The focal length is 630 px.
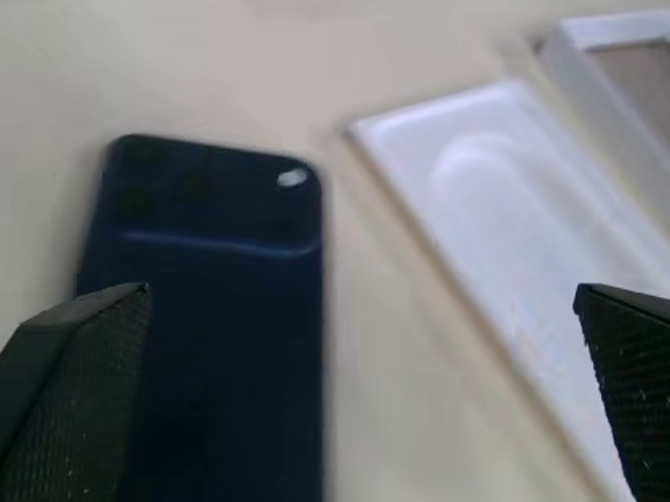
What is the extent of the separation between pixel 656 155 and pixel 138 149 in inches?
8.53

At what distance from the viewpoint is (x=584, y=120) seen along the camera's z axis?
0.294 metres

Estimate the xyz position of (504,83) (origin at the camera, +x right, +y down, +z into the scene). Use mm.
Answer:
(76, -76, 289)

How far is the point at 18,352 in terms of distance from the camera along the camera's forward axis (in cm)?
6.9

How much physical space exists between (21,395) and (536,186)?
0.231m

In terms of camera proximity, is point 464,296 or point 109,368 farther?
point 464,296

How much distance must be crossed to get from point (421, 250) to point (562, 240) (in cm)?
5.9

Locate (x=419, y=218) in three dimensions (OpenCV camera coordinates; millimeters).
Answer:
(31, -12, 231)

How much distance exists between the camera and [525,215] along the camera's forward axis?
0.248 meters

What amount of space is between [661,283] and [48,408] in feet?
0.793

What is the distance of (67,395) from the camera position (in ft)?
0.224

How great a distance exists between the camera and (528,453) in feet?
0.633

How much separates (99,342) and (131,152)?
129 mm

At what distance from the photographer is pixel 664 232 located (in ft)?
0.872

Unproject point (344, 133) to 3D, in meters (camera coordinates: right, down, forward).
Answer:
(0.004, -0.046, 0.248)

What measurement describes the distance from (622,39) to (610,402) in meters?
0.291

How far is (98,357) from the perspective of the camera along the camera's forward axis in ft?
0.257

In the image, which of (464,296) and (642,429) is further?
(464,296)

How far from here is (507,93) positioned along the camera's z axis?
0.940 feet

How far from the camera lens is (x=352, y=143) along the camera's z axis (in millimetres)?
247

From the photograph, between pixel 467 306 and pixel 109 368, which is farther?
pixel 467 306
